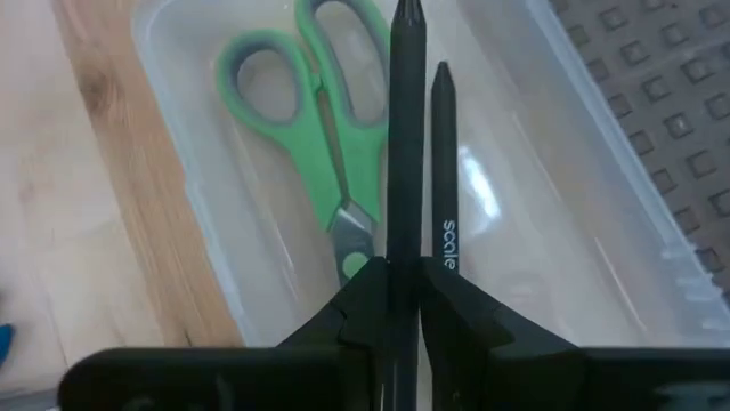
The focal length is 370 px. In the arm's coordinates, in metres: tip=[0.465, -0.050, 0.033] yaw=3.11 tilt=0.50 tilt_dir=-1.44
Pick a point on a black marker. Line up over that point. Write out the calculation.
Black marker: pixel (407, 137)
Going straight down, the gripper lands at: (401, 270)
Error right in the picture ≈ 0.002 m
Error up in the picture ≈ 0.036 m
Picture right, in the arm's axes = (cos(yaw), sin(yaw)) = (cos(3.11), sin(3.11)) = (-1.000, 0.032)
Picture up, in the arm's axes = (-sin(yaw), cos(yaw)) = (-0.032, -1.000)
Move = error right × picture right + error up × picture up = 0.002 × (-1.000, 0.032) + 0.036 × (-0.032, -1.000) = (-0.003, -0.036) m
New position = tip + move = (0.465, -0.050) + (-0.003, -0.036) = (0.462, -0.086) m
Length of the move = √((-0.003)² + (-0.036)²) = 0.036 m
Lined up to begin with (within 0.02 m)? 0.036 ≥ 0.02, so no
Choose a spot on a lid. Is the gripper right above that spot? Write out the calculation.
Lid: pixel (662, 104)
Going straight down, the gripper lands at: (401, 270)
Error right in the picture ≈ 0.105 m
Error up in the picture ≈ 0.064 m
Picture right, in the arm's axes = (cos(yaw), sin(yaw)) = (cos(3.11), sin(3.11)) = (-1.000, 0.032)
Picture up, in the arm's axes = (-sin(yaw), cos(yaw)) = (-0.032, -1.000)
Move = error right × picture right + error up × picture up = 0.105 × (-1.000, 0.032) + 0.064 × (-0.032, -1.000) = (-0.107, -0.061) m
New position = tip + move = (0.465, -0.050) + (-0.107, -0.061) = (0.358, -0.111) m
Length of the move = √((-0.107)² + (-0.061)²) = 0.123 m
Lined up (within 0.02 m)? 0.123 ≥ 0.02, so no
